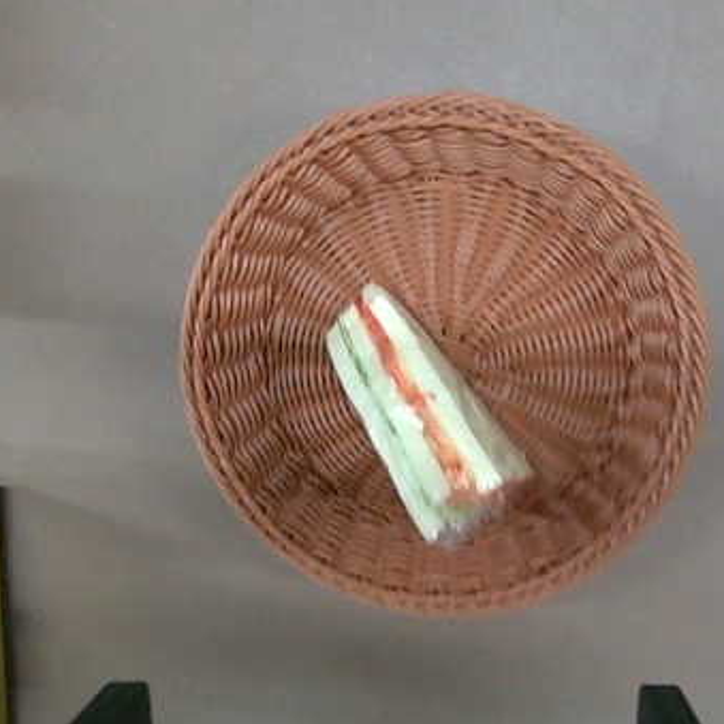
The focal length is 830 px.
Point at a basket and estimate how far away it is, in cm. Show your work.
Location: (246, 229)
Edges: (272, 158), (620, 549)
Span in pixels = sqrt((620 - 272)**2 + (549 - 158)**2) = 523 px
Actual span ~ 29.0 cm
Depth = focal length * actual span / span in pixels = 830 * 29.0 / 523 = 46.0 cm
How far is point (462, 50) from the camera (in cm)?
46.0
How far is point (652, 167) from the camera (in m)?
0.474
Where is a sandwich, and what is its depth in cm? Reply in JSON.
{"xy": [426, 419], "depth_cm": 42.2}
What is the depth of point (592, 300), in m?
0.485
